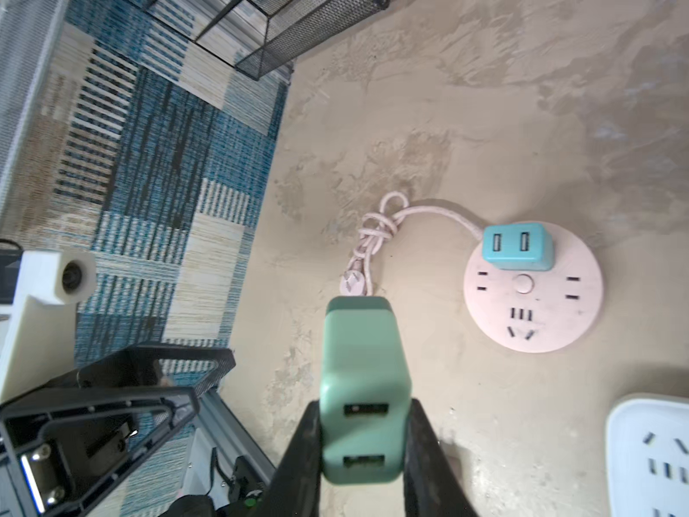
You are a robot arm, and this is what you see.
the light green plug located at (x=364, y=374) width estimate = 2.4cm.
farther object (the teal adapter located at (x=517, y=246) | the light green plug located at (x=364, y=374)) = The teal adapter.
